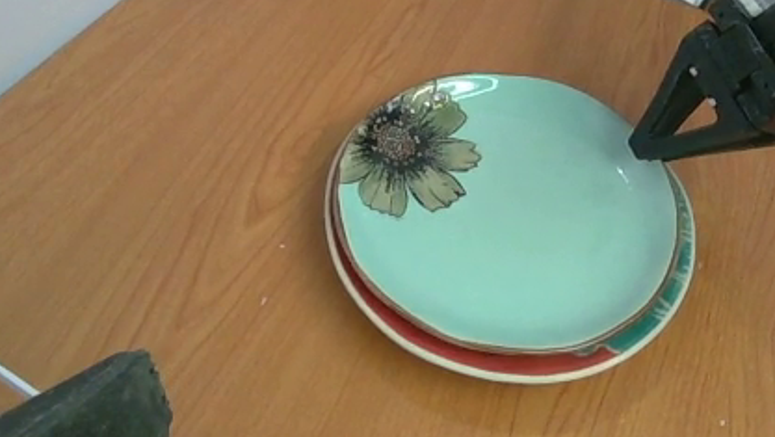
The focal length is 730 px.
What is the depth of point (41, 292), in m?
0.38
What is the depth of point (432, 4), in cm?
58.0
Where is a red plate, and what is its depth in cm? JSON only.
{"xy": [493, 365], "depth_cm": 35.2}
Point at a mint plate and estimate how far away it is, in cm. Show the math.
Pixel: (510, 222)
Edges: (337, 213), (675, 213)
Apparent span = 675 - 337 = 338 px
Real span ≈ 19.9 cm
Distance from the camera = focal length · real span / apparent span = 730 · 19.9 / 338 = 43.0 cm
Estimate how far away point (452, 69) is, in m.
0.53
